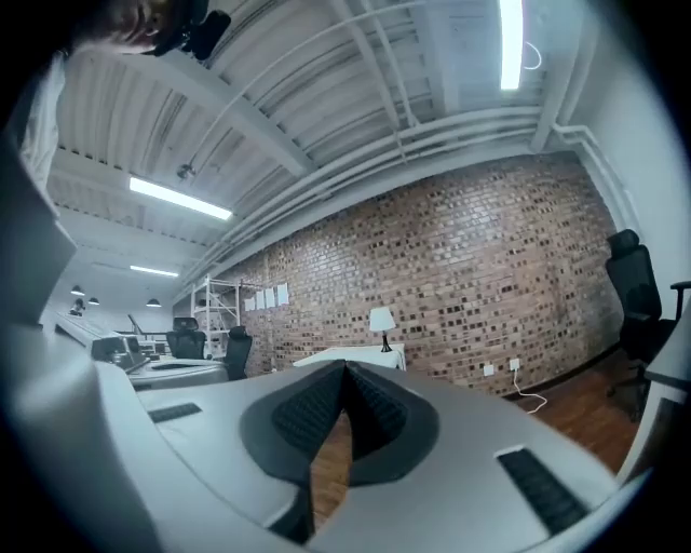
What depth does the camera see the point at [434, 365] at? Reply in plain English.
The z-distance from the camera to the point at [434, 365] is 1.21 m.
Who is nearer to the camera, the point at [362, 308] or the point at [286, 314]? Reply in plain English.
The nearer to the camera, of the point at [362, 308] and the point at [286, 314], is the point at [362, 308].
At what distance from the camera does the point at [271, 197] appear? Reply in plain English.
Seen from the camera, the point at [271, 197] lies at a depth of 2.12 m.
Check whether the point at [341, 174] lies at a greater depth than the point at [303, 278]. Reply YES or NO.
NO.
